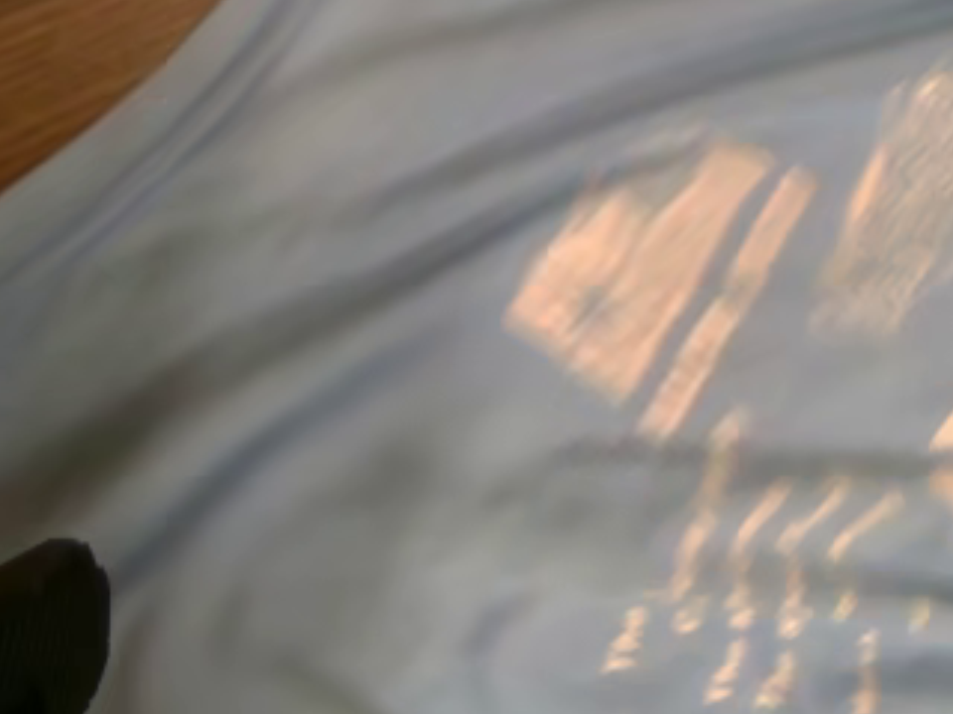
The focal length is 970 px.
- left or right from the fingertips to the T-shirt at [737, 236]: right
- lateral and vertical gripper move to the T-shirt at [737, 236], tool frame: right 61 millimeters, then down 64 millimeters
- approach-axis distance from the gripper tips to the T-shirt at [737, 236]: 219 millimeters
